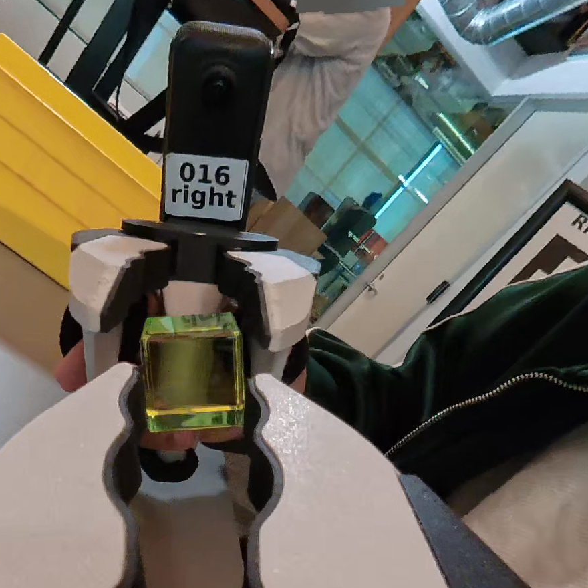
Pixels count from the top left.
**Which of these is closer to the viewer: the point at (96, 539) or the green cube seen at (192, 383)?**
Pretty sure it's the point at (96, 539).

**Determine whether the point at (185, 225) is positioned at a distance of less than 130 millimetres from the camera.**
No

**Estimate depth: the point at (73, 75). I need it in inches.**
Around 65.0 inches.

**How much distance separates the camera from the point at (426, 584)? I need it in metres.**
Looks like 0.070 metres.

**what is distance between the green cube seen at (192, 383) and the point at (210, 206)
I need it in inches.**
About 6.5 inches.

